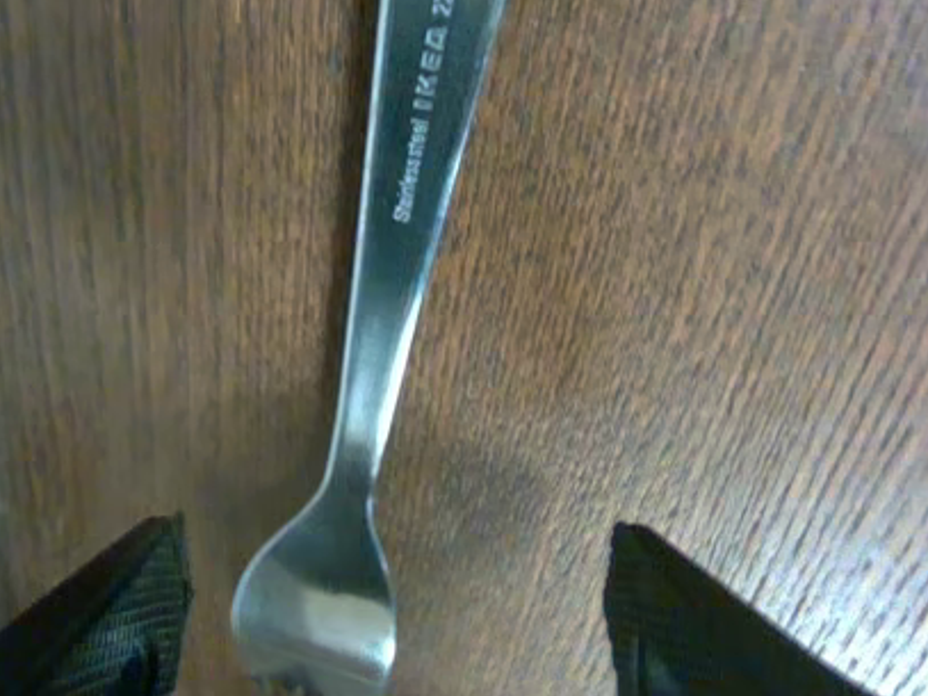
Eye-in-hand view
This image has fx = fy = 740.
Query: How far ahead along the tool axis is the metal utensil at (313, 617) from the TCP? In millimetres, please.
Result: 12 millimetres
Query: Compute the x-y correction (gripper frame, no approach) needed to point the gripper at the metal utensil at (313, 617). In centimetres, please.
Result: Left 1.2 centimetres, then down 2.4 centimetres
